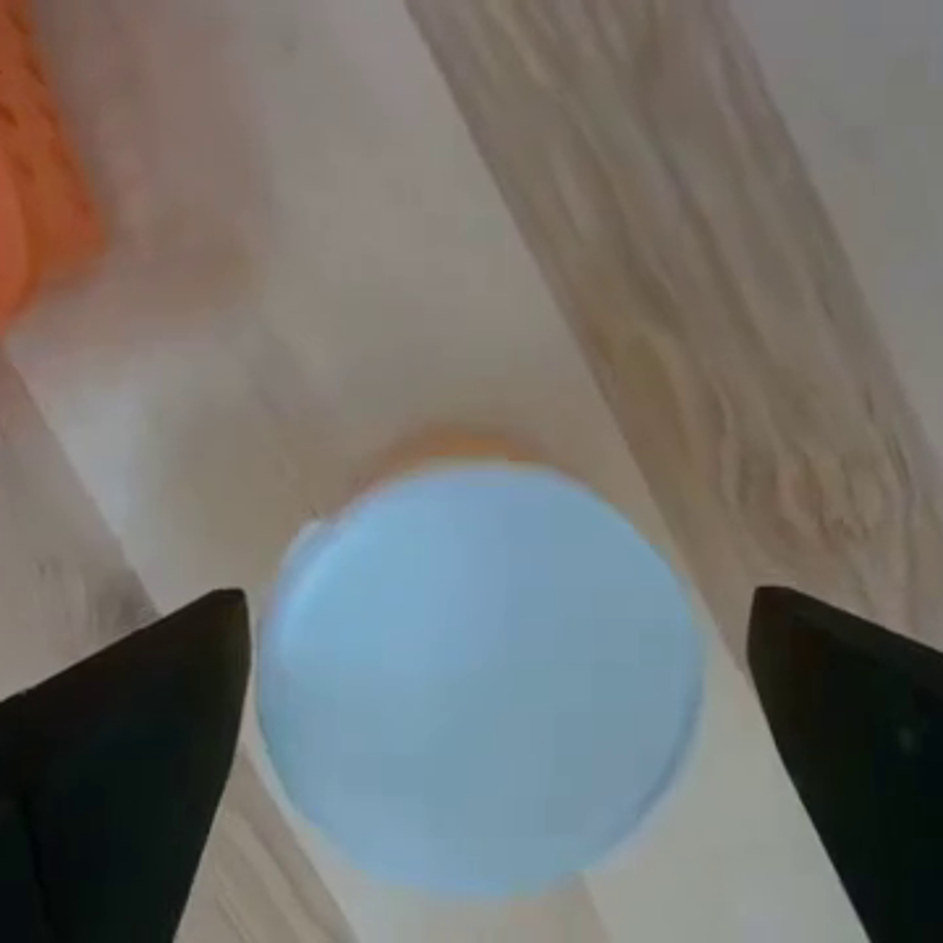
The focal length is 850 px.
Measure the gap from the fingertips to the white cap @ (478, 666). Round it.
3 cm
